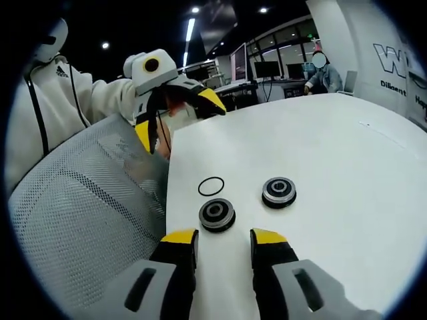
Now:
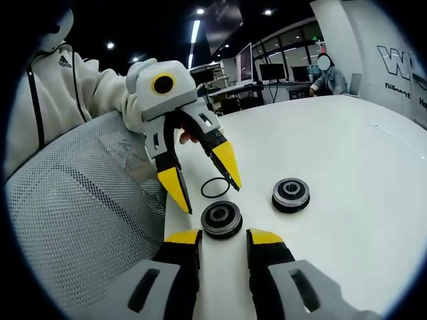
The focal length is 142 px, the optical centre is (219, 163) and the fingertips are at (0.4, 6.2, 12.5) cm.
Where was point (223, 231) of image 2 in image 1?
[218, 225]
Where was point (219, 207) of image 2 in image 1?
[215, 204]
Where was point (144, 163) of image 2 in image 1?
[142, 163]
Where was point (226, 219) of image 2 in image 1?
[221, 214]
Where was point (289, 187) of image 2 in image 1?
[277, 185]
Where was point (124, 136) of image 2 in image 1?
[122, 137]
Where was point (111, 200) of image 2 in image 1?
[116, 201]
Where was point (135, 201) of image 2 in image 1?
[136, 201]
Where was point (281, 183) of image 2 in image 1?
[269, 181]
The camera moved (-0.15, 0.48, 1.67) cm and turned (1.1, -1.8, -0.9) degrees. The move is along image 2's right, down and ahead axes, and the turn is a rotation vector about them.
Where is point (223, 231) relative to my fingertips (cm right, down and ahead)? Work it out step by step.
Same point in image 1: (218, 225)
Lens distortion: small
Without the rotation = (218, 225) rotated by (-1.1, 1.8, 0.9) degrees = (221, 228)
Shift in y = 228 - 231 = -3 px, too small to triangulate
Estimated depth ≈ 12.3 cm
Right of the camera ≈ 0.4 cm
Down from the camera ≈ 6.5 cm
Offset = (right, down, depth) - fingertips = (0.4, 6.5, 12.3) - (0.4, 6.2, 12.5) = (0.0, 0.3, -0.2) cm
Would the fingertips close on that exact spot? yes
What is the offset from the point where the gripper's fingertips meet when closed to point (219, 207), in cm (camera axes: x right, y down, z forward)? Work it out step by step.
Same point in image 1: (215, 204)
Lens distortion: small
Without the rotation = (215, 204) rotated by (-1.1, 1.8, 0.9) degrees = (219, 207)
Shift in x = 219 - 219 = 0 px, too small to triangulate
Estimated depth ≈ 14.4 cm
Right of the camera ≈ 0.1 cm
Down from the camera ≈ 4.6 cm
Offset = (right, down, depth) - fingertips = (0.1, 4.6, 14.4) - (0.4, 6.2, 12.5) = (-0.3, -1.6, 1.9) cm
Would the fingertips close on that exact spot? no
